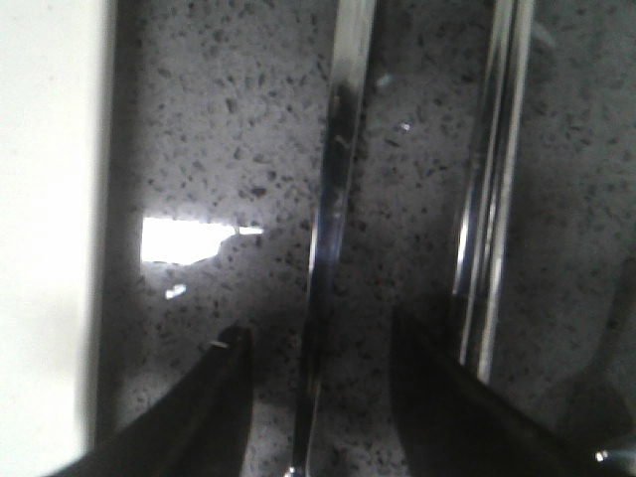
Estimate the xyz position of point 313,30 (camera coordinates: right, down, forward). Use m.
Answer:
(0.000, -0.046, 0.115)

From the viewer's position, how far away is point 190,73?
0.380 feet

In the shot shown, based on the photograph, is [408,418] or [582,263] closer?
[408,418]

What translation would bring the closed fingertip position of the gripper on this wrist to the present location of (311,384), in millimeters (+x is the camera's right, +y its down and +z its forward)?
(-4, 10, 14)

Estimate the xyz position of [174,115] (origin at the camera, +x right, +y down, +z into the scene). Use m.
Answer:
(-0.034, -0.027, 0.118)

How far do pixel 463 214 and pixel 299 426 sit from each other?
0.232 ft

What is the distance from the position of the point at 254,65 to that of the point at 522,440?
0.093 m

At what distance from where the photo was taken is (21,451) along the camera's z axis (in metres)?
0.131

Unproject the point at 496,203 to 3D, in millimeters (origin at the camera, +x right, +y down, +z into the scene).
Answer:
(45, -6, 122)

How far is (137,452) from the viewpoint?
67 millimetres

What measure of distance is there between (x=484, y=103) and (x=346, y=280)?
0.055 m

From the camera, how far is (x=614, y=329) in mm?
128

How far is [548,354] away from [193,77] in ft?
0.374

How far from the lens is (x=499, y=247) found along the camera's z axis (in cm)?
12.4

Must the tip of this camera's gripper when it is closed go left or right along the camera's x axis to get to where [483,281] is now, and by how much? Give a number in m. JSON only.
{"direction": "right", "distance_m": 0.040}

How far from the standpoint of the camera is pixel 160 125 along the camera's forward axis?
0.118 metres

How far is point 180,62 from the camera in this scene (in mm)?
115

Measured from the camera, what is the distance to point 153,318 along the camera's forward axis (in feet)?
0.415

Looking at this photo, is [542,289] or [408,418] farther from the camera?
[542,289]

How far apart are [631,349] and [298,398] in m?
0.088

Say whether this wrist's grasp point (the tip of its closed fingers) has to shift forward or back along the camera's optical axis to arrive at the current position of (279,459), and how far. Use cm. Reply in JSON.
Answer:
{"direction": "forward", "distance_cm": 1.8}

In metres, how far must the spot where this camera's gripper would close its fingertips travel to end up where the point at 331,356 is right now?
0.013

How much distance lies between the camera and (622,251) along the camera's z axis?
0.407 ft

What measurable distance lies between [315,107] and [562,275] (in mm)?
76

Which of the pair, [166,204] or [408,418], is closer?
[408,418]
